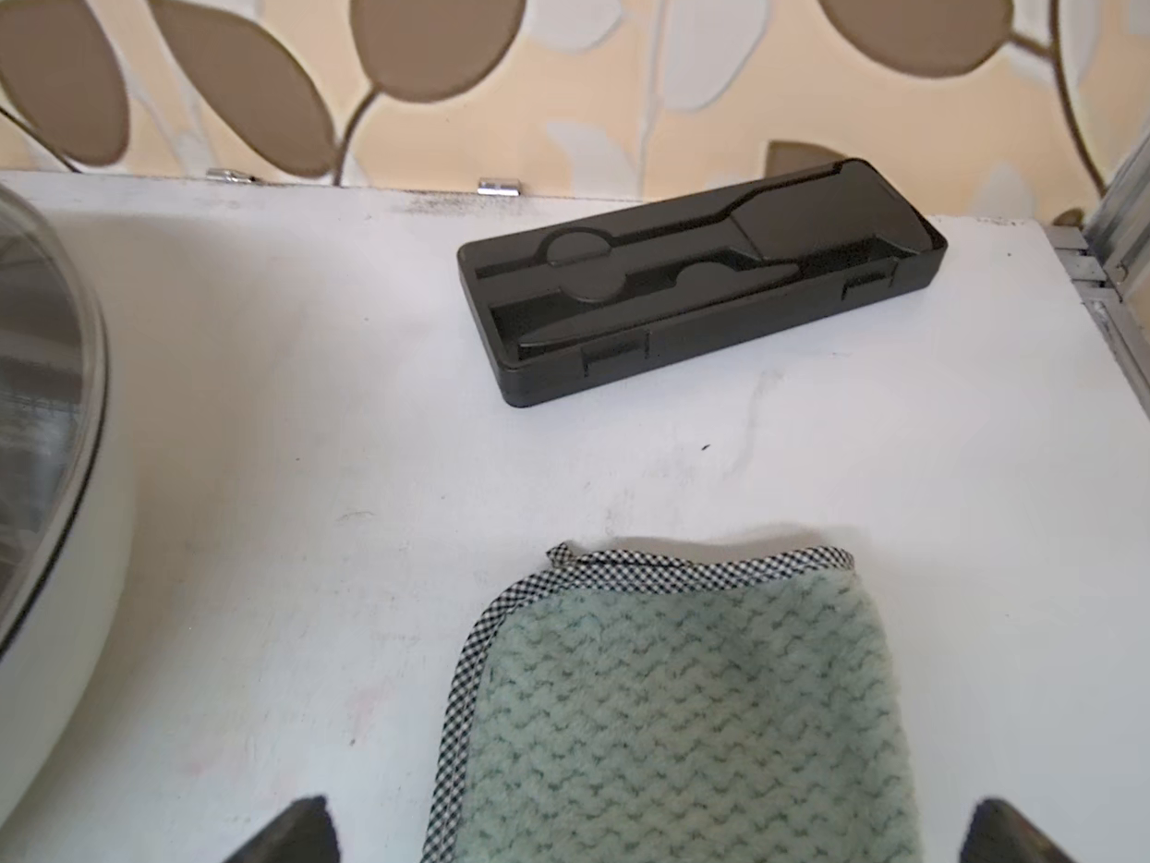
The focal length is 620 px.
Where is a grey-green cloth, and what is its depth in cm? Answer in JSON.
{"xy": [671, 790], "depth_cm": 19.2}
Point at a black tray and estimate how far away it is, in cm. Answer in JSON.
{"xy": [709, 272], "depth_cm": 30.3}
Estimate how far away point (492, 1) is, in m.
0.331
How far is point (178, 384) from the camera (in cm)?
27.3
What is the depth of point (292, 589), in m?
0.225
